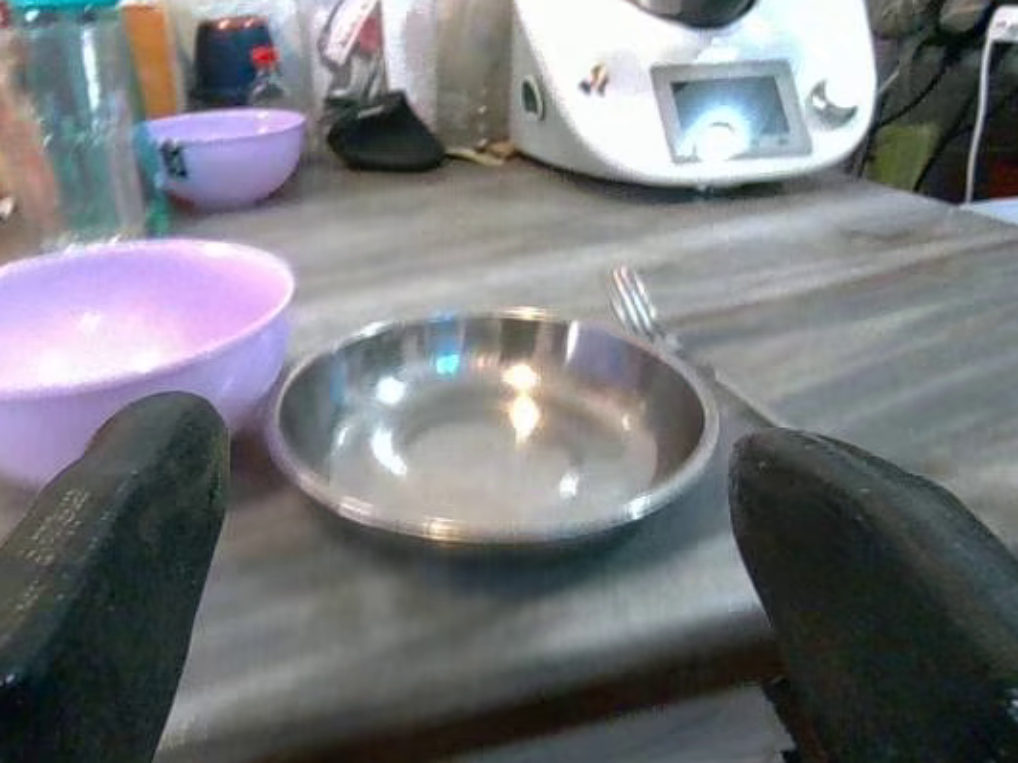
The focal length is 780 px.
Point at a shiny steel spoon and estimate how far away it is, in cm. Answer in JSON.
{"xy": [633, 305], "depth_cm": 41.9}
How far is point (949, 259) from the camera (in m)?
0.467
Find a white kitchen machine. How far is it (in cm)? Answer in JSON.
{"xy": [679, 60], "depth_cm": 59.9}
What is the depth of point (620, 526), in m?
0.228
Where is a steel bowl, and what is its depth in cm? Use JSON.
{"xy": [512, 430], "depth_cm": 30.5}
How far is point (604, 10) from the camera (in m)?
0.604
